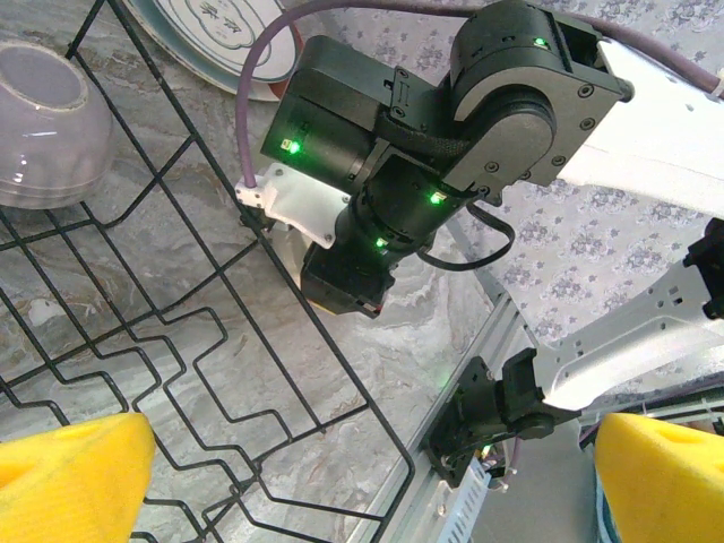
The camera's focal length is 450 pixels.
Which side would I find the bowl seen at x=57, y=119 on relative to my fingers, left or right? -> Easy: left.
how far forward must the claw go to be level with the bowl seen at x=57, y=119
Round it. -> About 21 centimetres.
